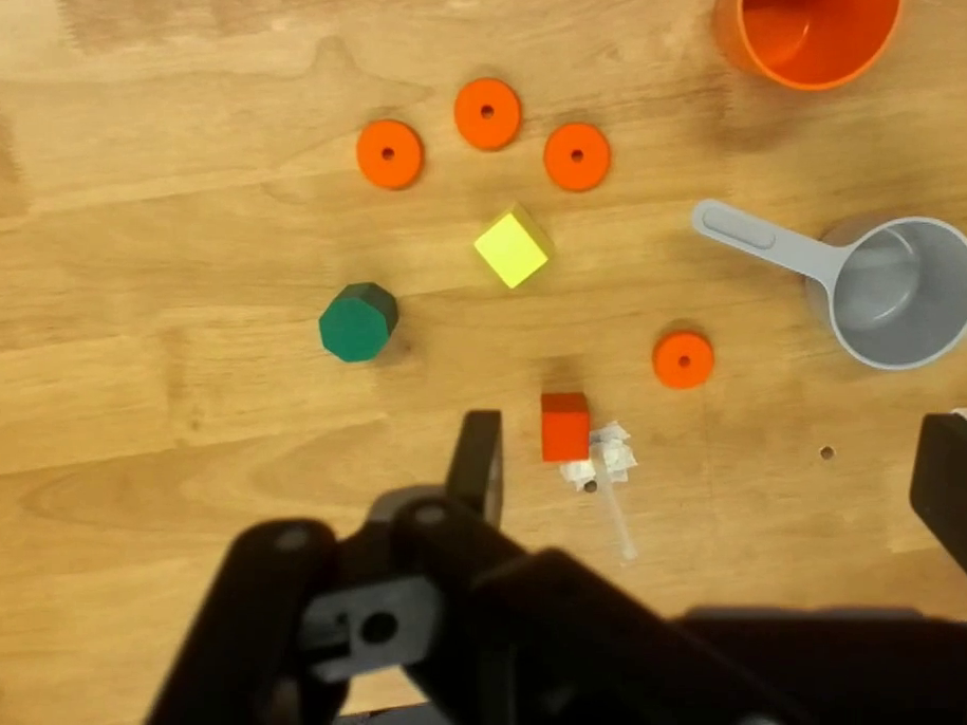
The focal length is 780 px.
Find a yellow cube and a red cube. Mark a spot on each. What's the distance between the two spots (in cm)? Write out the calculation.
Yellow cube: at (514, 249), depth: about 43.4 cm
Red cube: at (565, 431), depth: about 46.2 cm
Offset across the image: about 10.9 cm
Depth offset = 46.2 - 43.4 = 2.8 cm
Total distance = sqrt(offset across the image^2 + depth offset^2) = sqrt(10.9^2 + 2.8^2) = 11.3 cm
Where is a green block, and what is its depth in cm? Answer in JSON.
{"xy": [357, 324], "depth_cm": 43.2}
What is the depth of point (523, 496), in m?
0.512
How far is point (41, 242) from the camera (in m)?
0.444
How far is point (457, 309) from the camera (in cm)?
47.1
